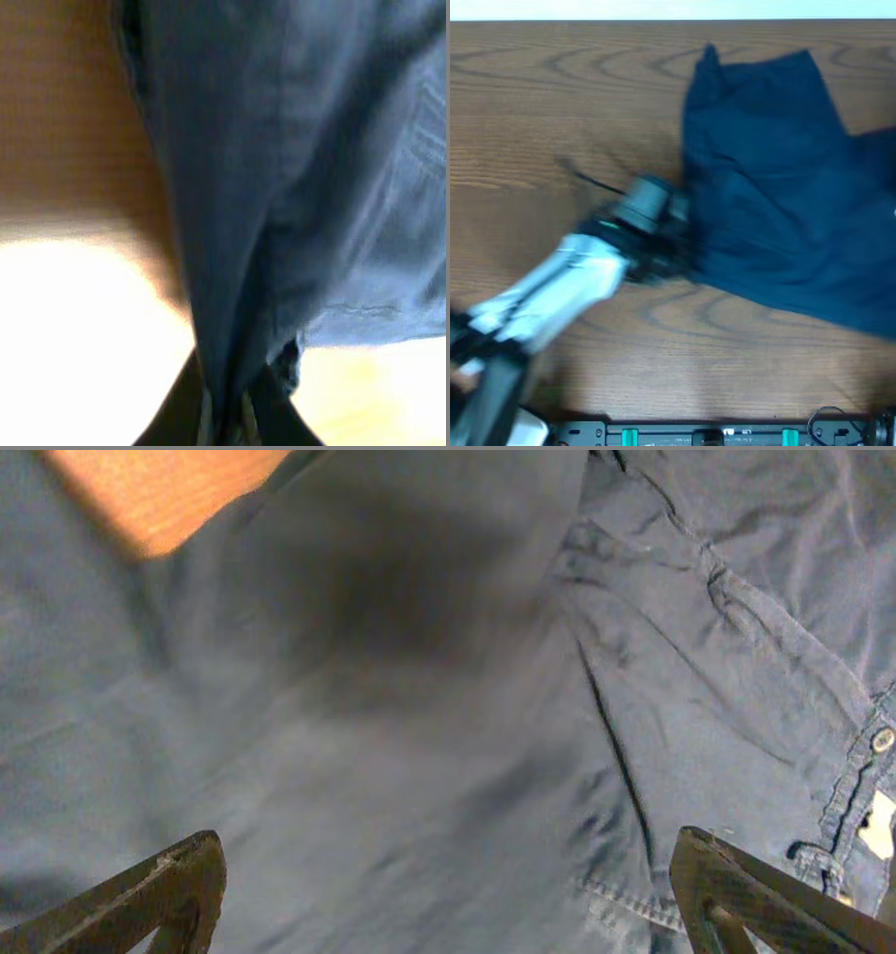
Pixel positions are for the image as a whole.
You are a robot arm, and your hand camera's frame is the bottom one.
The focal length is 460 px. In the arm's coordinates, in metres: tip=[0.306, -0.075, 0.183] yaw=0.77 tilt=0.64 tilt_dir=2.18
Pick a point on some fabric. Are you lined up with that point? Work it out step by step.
Fabric: at (462, 732)
Where the gripper would land if it went straight down: (408, 818)
Offset right in the image: about 0.033 m
Offset up in the image: about 0.053 m
Image right, in the arm's axes = (cos(yaw), sin(yaw)) = (cos(0.77), sin(0.77)) = (0.718, 0.696)
Image up, in the arm's axes = (-sin(yaw), cos(yaw)) = (-0.696, 0.718)
Move = offset right * image right + offset up * image up = 0.033 * (0.718, 0.696) + 0.053 * (-0.696, 0.718) = (-0.013, 0.061) m
Target = tip + move = (0.306, -0.075) + (-0.013, 0.061) = (0.293, -0.014) m
Length of the move = sqrt((-0.013)^2 + 0.061^2) = 0.062 m
Lined up (within 0.02 m)? 0.062 >= 0.02, so no
